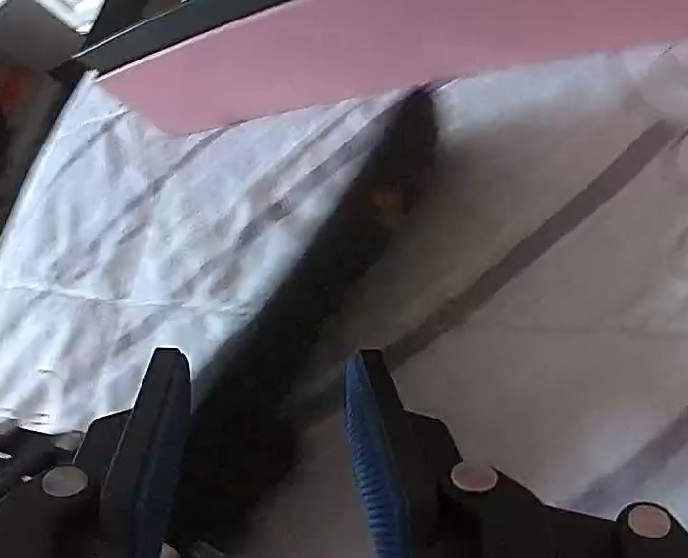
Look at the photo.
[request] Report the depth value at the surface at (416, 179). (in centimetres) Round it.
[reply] ~16 cm.
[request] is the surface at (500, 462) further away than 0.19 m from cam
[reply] No.
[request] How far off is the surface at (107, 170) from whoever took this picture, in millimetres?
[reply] ~254 mm.
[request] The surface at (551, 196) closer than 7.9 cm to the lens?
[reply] No.
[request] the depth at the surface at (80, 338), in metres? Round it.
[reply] ~0.21 m.
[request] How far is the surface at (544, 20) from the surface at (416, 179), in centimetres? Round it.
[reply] ~6 cm.
